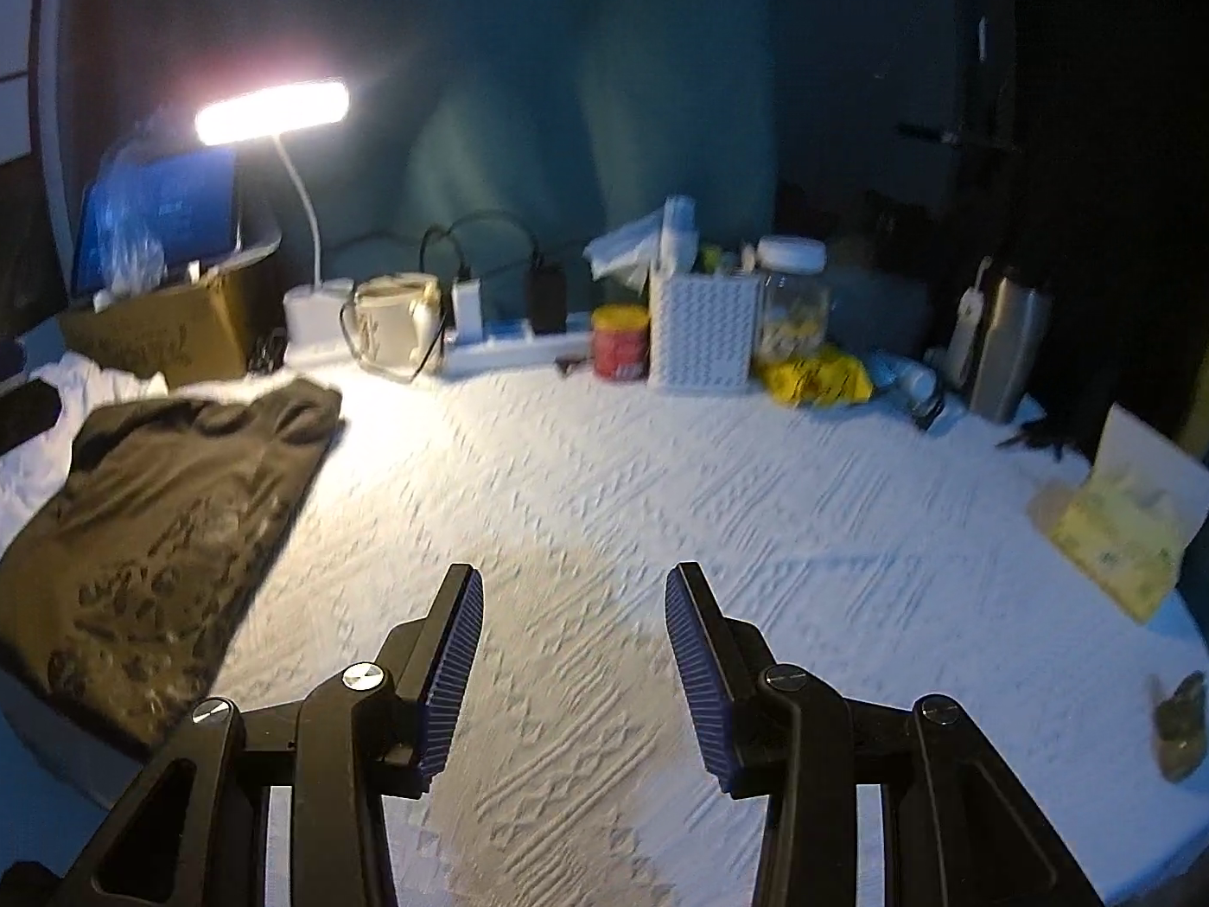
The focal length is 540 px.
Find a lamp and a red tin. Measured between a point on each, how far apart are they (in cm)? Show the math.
Lamp: at (274, 114), depth ≈ 36.9 cm
Red tin: at (620, 343), depth ≈ 50.0 cm
Gap across the image ≈ 38.3 cm
Depth gap = 50.0 - 36.9 = 13.1 cm
Total distance = √(gap across the image² + depth gap²) = √(38.3² + 13.1²) = 40.5 cm
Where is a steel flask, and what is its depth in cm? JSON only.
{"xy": [1008, 348], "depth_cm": 38.7}
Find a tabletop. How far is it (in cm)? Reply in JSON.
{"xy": [667, 477], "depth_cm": 39.0}
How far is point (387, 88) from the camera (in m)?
0.43
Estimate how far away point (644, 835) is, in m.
0.18
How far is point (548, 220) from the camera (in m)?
0.51
